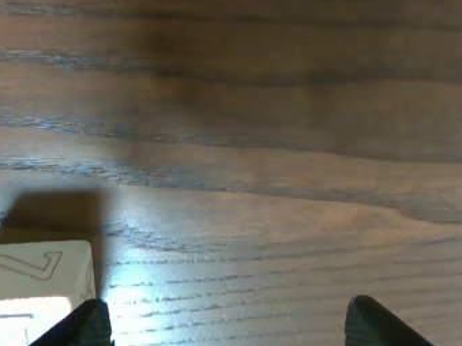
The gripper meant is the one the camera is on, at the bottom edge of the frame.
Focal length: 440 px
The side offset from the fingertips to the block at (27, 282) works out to 49 millimetres left.
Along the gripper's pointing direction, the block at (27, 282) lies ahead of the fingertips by 17 millimetres.
